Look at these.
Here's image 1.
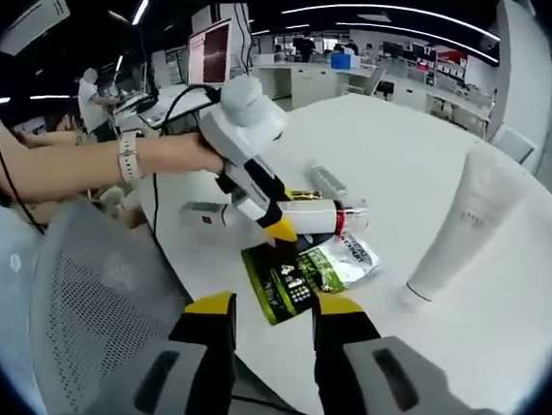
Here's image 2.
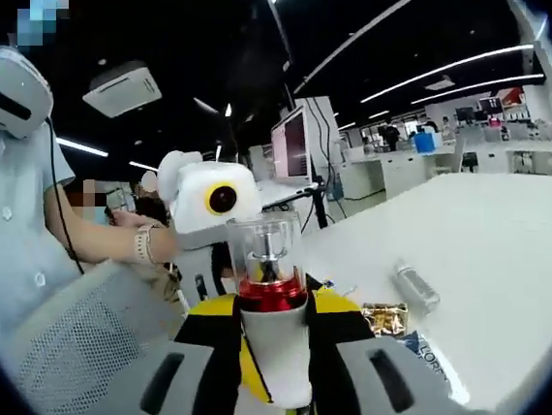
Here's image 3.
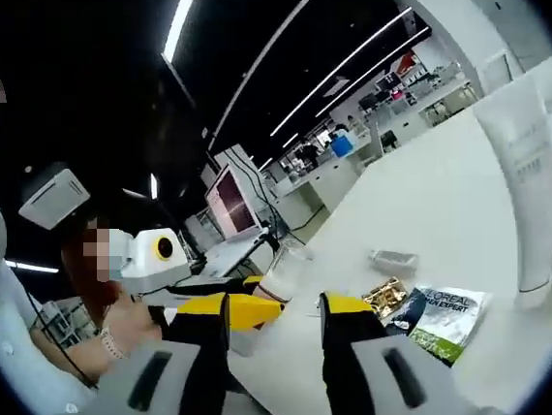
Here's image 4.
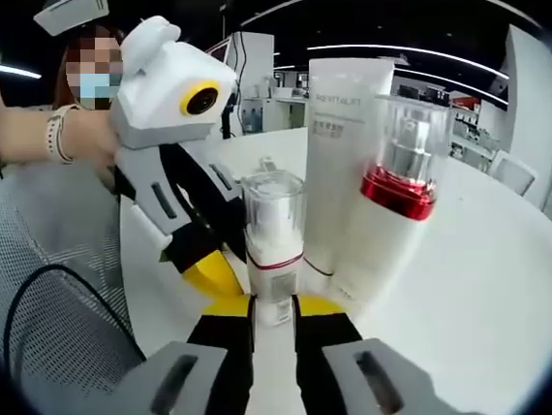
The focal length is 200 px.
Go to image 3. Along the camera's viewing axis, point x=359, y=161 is 2.65 meters out.
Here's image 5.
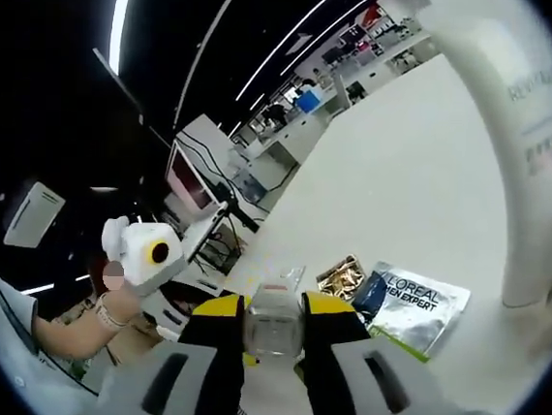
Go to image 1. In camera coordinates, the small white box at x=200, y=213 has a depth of 0.31 meters.
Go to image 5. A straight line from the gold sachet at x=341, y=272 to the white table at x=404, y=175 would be 0.18 meters long.
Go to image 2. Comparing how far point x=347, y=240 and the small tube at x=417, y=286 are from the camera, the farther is point x=347, y=240.
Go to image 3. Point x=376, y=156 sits 2.05 meters from the camera.
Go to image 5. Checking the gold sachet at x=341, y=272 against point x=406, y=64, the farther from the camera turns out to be point x=406, y=64.
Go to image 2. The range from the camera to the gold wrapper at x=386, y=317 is 0.20 meters.
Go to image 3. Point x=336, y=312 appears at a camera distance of 0.08 meters.
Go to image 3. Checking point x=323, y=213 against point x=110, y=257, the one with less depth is point x=110, y=257.
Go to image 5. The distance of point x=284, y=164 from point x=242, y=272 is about 3.48 meters.
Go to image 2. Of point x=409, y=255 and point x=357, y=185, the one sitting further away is point x=357, y=185.
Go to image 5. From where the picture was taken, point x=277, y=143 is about 3.67 meters away.
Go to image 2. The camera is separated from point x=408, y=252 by 0.32 meters.
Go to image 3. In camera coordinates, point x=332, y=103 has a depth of 4.90 meters.
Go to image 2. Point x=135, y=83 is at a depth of 1.57 meters.
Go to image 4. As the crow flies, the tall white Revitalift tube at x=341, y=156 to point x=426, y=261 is 0.19 meters.
